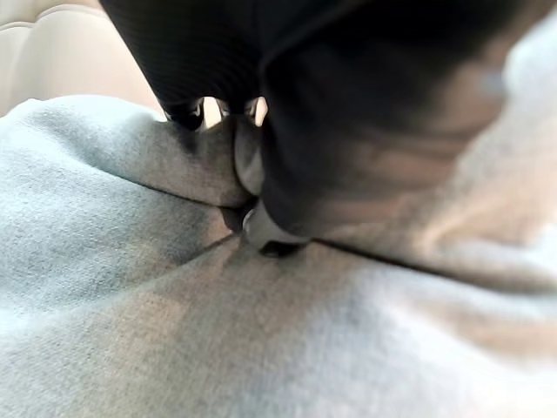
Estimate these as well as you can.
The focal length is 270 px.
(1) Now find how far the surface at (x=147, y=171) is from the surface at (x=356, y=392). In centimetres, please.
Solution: 9.7
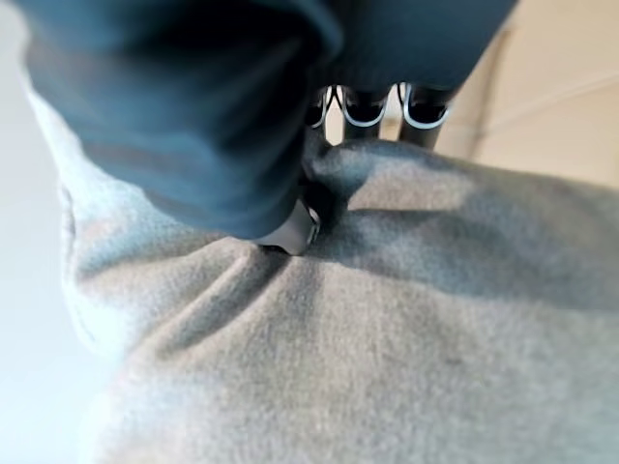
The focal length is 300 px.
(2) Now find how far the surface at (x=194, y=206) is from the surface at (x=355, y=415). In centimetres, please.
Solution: 7.4
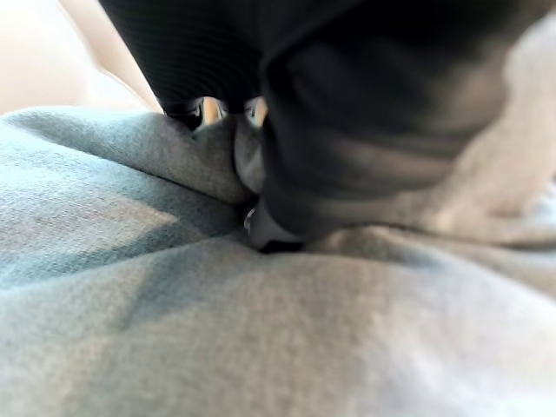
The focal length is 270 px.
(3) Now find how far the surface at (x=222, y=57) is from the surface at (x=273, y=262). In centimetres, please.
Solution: 6.2
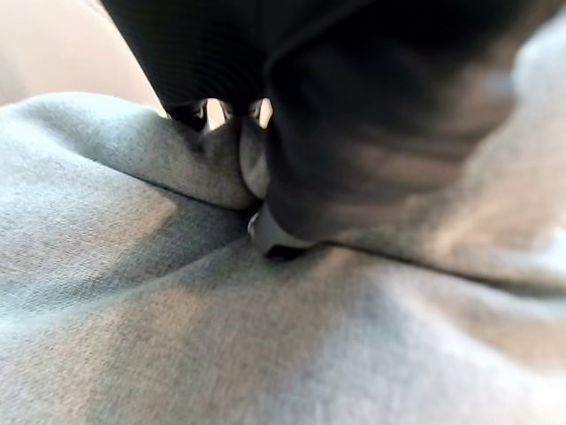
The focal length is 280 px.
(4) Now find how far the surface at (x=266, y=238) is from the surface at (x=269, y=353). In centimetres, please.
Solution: 3.5
